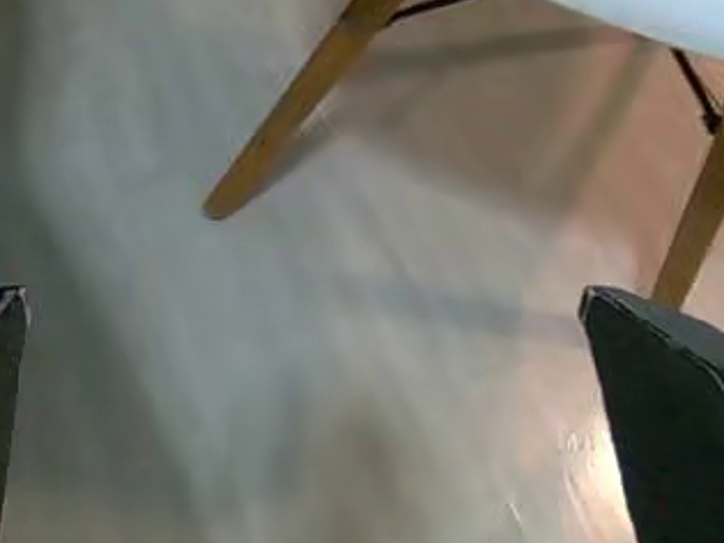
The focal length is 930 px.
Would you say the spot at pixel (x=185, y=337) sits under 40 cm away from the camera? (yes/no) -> No.
